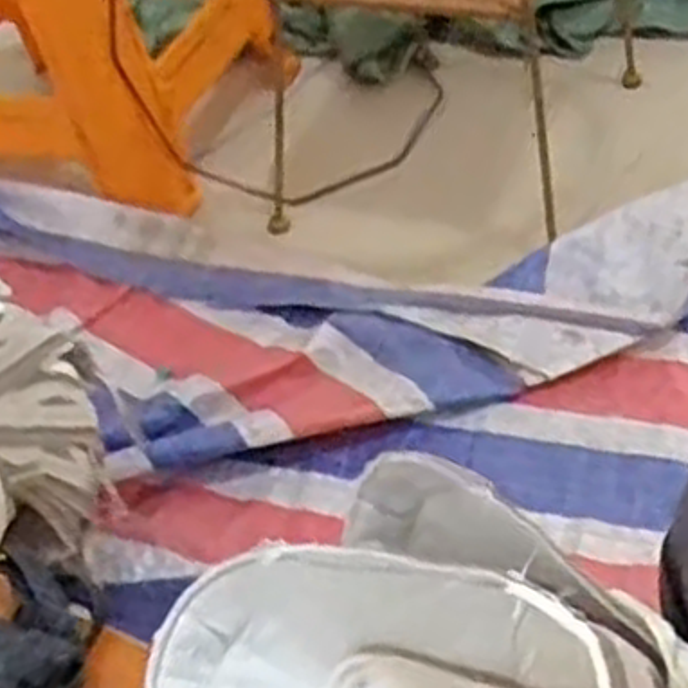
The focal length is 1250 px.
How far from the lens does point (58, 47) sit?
1.312 meters

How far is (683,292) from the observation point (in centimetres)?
117.6

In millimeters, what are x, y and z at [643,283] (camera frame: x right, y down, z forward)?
(290, -58, 1187)

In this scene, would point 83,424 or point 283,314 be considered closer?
point 83,424

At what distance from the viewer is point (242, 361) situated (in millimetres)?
1246

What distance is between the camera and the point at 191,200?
55.04 inches

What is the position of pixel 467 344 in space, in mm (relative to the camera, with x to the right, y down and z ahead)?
(116, 1, 1172)

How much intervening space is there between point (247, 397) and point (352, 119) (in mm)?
583

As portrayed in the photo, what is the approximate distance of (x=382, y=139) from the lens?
163.6 cm

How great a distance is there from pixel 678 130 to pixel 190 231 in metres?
0.586

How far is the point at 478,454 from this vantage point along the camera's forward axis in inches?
42.88

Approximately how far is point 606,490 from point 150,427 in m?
0.402

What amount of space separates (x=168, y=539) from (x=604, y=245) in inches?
19.69

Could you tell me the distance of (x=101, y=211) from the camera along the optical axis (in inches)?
54.55

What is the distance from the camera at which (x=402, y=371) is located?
1.194 metres

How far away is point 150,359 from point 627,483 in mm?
507

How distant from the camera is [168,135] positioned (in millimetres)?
1356

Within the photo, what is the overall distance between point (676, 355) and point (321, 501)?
1.159 feet

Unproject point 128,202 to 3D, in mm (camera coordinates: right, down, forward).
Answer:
(-232, -155, 1407)
